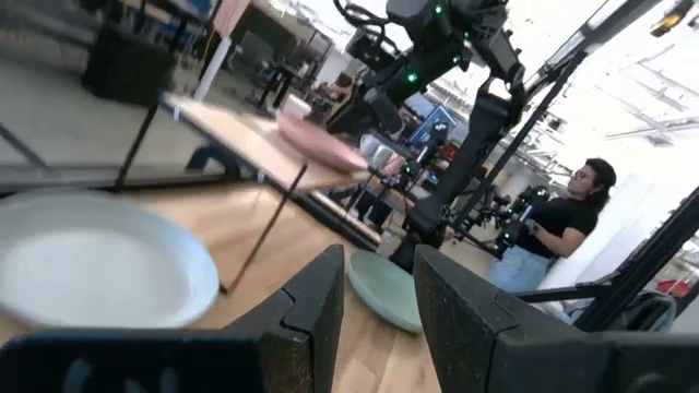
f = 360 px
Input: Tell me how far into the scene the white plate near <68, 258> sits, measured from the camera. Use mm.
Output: 328
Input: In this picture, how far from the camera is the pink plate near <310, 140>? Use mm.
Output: 569
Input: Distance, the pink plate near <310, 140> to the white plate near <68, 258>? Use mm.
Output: 347
